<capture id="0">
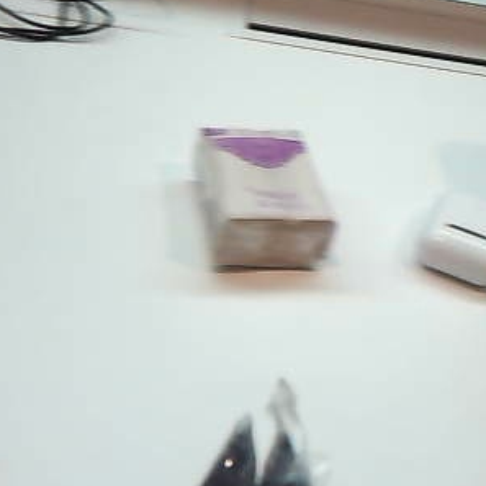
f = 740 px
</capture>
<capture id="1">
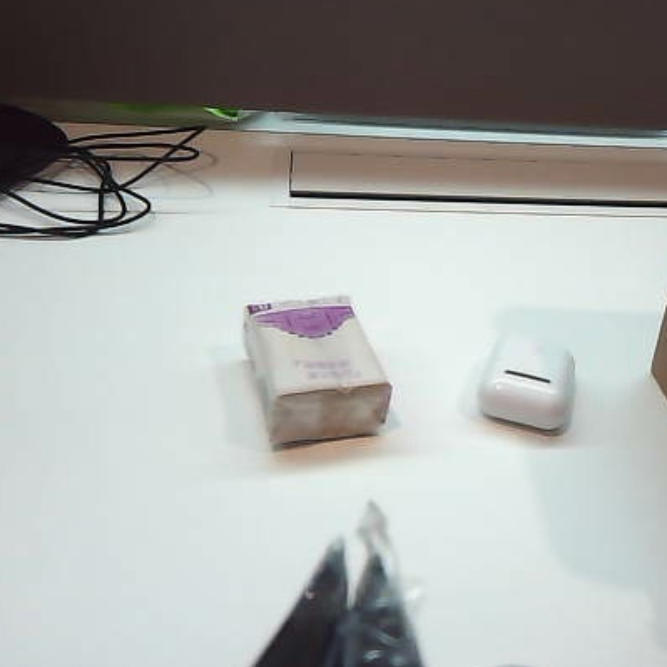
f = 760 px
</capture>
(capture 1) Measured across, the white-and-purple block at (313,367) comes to 54 mm.
